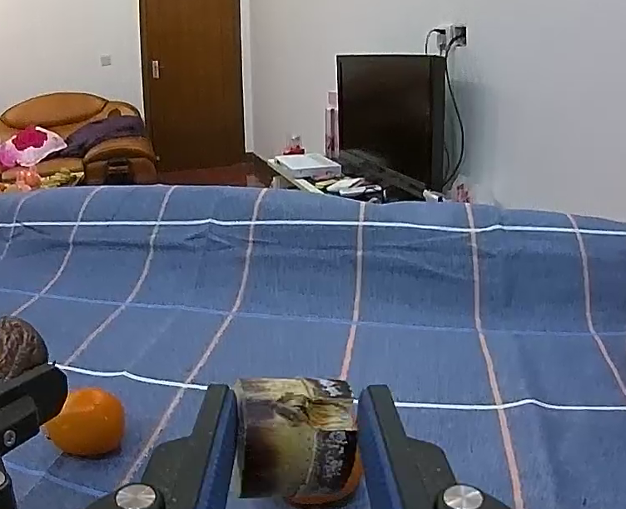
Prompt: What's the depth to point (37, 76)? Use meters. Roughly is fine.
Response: 3.66 meters from the camera.

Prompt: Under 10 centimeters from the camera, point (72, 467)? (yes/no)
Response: no

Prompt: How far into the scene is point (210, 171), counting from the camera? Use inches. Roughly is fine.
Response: Depth: 174 inches.

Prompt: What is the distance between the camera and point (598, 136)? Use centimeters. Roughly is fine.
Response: 109 centimeters from the camera.

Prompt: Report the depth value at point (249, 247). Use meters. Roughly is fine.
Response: Looks like 0.41 meters.

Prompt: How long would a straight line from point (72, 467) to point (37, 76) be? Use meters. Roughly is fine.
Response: It comes to 4.38 meters.

